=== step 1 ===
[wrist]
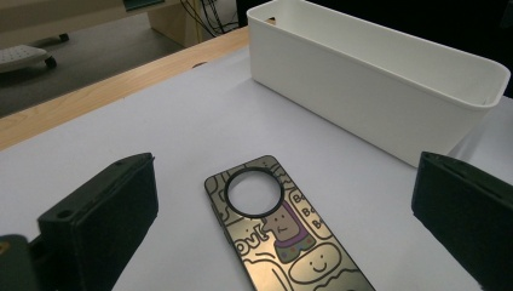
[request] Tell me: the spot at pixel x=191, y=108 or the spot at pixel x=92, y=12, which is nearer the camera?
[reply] the spot at pixel x=191, y=108
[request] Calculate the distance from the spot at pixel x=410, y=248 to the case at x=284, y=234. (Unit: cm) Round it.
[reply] 11cm
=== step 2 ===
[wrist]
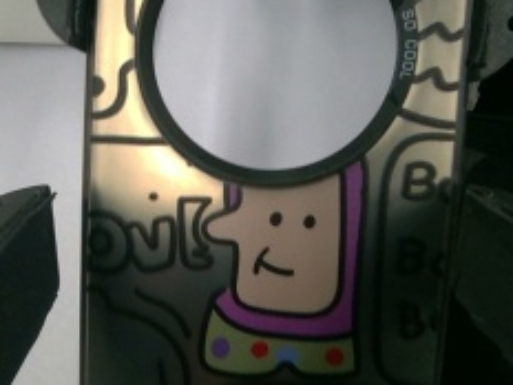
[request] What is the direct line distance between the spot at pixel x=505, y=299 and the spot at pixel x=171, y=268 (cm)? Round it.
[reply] 6cm
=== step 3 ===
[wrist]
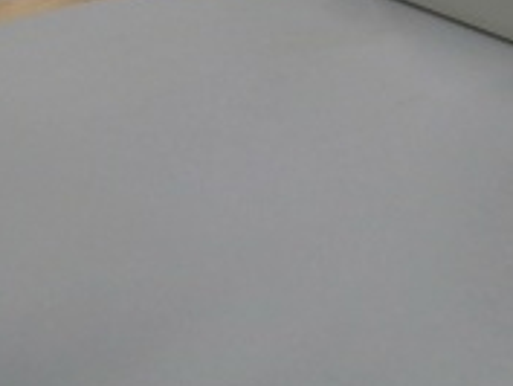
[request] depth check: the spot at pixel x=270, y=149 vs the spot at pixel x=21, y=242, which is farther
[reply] the spot at pixel x=270, y=149
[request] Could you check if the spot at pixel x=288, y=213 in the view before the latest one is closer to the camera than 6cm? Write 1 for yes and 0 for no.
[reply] 0
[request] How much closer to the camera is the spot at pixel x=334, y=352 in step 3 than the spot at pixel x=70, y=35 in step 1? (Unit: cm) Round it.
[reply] 162cm
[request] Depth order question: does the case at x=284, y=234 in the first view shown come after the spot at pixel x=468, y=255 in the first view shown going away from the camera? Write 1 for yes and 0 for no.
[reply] 1
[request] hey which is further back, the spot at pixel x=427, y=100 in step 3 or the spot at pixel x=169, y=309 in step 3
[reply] the spot at pixel x=427, y=100 in step 3
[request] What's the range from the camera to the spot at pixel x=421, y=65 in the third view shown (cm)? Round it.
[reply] 39cm
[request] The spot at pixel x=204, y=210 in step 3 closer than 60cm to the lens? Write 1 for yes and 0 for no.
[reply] 1
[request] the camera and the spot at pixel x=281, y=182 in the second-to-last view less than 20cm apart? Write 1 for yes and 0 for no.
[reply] 1
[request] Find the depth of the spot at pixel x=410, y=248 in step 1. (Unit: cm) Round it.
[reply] 22cm
